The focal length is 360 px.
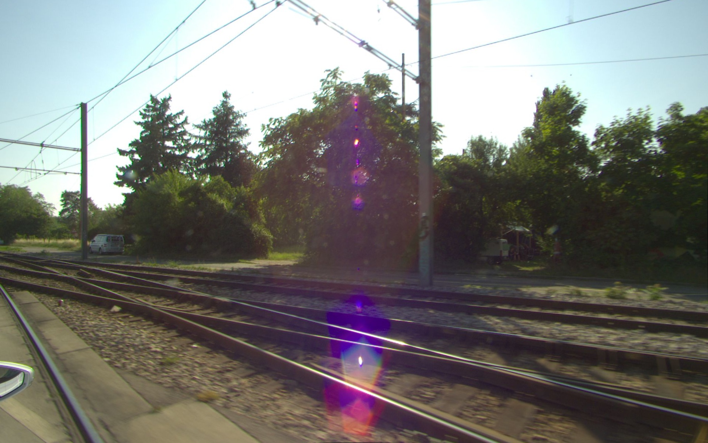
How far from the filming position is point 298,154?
58.6ft

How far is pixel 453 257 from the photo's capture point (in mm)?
20132

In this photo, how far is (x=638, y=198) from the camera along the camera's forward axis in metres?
14.5

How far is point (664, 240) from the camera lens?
14722 millimetres

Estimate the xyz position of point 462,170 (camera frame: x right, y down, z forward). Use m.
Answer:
(5.64, -2.90, 18.91)

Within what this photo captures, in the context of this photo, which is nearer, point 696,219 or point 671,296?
point 671,296

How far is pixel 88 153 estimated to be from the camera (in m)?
26.1

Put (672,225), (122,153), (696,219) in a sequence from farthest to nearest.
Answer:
1. (122,153)
2. (672,225)
3. (696,219)

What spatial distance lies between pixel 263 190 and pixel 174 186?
14.0 m

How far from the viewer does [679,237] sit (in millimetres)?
14444

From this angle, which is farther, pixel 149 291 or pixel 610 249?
pixel 610 249

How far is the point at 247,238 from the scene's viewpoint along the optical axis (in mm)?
27285

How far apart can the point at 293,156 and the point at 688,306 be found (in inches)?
594

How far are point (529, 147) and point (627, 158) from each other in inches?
153

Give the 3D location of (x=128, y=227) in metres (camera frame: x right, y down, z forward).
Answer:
(-24.77, -0.05, 39.70)

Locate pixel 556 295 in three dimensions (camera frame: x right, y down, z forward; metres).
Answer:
(5.12, 1.64, 9.15)

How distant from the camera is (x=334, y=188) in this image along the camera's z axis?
1937 centimetres

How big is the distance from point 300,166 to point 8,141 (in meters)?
19.0

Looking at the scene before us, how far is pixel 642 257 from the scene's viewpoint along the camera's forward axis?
1436cm

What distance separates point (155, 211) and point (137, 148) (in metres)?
25.6

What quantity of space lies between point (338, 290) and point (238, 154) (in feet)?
142

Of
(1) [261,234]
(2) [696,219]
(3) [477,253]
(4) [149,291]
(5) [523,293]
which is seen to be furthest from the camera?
(1) [261,234]

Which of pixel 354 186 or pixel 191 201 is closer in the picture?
pixel 354 186
